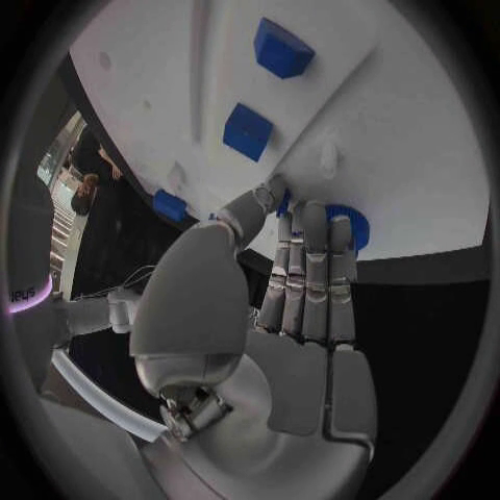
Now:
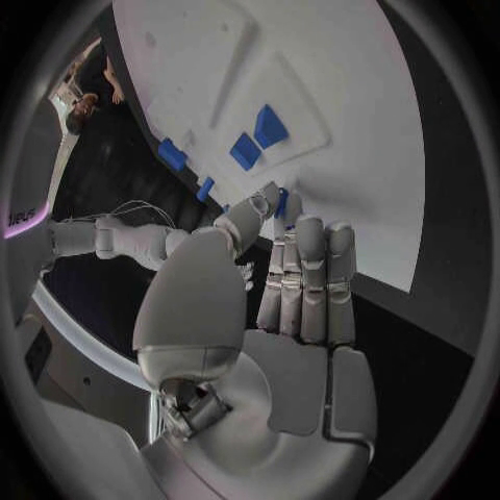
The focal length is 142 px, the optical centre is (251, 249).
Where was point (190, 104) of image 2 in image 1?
[163, 120]
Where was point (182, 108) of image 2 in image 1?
[158, 133]
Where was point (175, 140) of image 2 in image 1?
[166, 185]
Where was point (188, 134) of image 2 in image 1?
[175, 169]
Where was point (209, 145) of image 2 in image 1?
[202, 170]
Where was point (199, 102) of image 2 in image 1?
[171, 106]
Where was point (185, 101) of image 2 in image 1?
[157, 118]
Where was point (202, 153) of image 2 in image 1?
[198, 188]
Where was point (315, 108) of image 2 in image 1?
[334, 7]
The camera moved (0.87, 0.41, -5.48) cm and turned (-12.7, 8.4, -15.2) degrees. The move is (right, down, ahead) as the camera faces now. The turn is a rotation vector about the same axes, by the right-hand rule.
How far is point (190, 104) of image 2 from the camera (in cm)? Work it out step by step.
Match in image 1: (163, 120)
Lens distortion: too large to triangulate
Estimated depth ~ 10.3 cm
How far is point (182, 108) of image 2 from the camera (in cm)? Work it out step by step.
Match in image 1: (158, 133)
Lens distortion: too large to triangulate
Estimated depth ~ 11.3 cm
